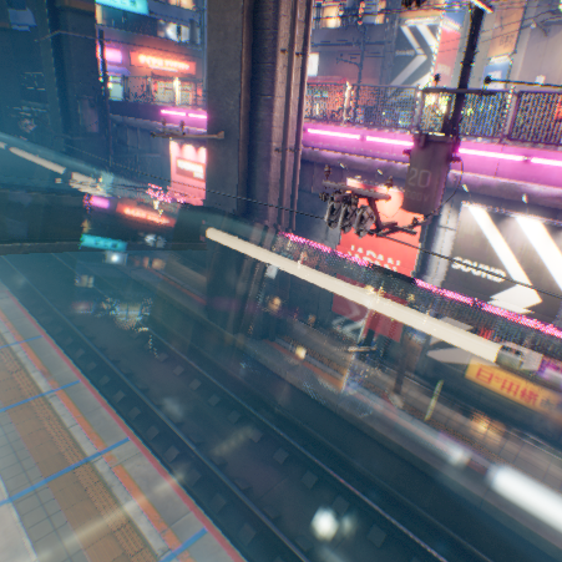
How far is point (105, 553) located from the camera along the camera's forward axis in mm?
7167

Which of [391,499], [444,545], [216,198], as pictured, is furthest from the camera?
[216,198]

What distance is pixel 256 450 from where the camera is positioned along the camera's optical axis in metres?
11.0

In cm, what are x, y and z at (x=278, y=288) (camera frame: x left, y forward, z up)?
(4, 1316, -24)

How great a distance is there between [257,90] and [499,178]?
22.4ft

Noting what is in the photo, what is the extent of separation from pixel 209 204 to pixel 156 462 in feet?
25.1

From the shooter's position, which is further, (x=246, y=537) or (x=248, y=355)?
(x=248, y=355)

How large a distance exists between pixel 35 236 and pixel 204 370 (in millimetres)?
11775

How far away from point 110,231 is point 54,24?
22376mm

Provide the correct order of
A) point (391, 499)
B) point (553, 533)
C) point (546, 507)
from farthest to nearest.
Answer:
1. point (391, 499)
2. point (546, 507)
3. point (553, 533)

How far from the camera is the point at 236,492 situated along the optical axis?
369 inches

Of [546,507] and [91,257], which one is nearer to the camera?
[546,507]

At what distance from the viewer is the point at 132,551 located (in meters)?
7.21

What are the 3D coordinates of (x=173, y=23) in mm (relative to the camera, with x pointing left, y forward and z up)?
(10437, 39577, 25452)

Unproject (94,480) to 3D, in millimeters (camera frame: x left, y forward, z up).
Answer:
(3792, 8484, -4075)

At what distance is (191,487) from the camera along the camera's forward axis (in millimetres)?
9846

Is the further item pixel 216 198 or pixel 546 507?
pixel 216 198

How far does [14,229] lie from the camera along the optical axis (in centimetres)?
218

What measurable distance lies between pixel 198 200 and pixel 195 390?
10.8 meters

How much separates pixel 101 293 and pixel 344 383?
483 inches

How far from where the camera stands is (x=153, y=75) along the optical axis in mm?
39914

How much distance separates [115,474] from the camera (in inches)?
341

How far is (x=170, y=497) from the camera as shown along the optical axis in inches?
323
